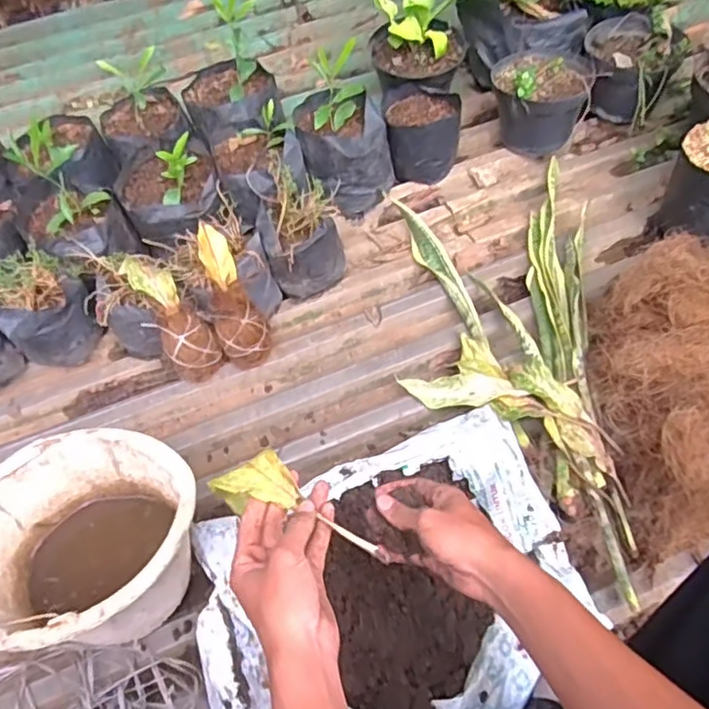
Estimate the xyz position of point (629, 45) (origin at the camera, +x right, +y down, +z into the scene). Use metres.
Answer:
(0.487, -0.546, 1.089)

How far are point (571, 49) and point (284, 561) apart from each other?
1.029 m

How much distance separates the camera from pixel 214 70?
3.599 feet

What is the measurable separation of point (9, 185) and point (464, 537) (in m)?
0.907

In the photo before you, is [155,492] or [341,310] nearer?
[155,492]

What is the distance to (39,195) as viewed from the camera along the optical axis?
974 mm

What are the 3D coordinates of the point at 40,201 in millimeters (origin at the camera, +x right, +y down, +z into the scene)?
(-487, -237, 974)

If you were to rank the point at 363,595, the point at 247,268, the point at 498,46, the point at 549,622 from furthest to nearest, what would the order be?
the point at 498,46
the point at 247,268
the point at 363,595
the point at 549,622

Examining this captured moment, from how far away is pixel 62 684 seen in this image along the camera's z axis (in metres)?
0.680

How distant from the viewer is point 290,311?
0.974m

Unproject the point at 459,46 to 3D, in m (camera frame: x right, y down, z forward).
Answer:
(0.188, -0.550, 1.108)

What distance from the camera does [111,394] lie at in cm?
93.4

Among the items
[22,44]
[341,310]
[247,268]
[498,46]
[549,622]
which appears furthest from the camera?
[22,44]

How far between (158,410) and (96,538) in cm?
21.4

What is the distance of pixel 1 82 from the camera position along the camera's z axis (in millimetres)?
1354

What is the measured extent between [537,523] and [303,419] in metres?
0.347

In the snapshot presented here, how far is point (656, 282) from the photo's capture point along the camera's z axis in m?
0.749

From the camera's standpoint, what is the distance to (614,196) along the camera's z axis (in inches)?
40.56

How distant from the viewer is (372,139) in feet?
3.289

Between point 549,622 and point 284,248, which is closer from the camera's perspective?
point 549,622

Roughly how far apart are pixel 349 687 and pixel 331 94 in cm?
83.9

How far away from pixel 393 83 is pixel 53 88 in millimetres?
744

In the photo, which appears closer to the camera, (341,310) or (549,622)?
(549,622)
